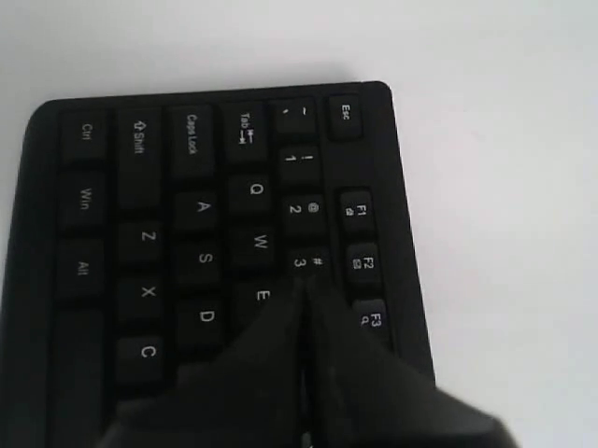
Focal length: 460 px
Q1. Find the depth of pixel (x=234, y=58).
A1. Approximately 7.6 in.

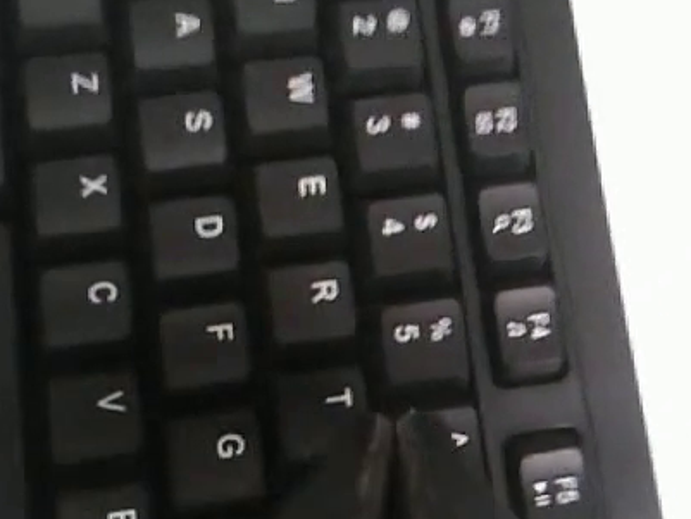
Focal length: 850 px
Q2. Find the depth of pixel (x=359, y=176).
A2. Approximately 6.1 in.

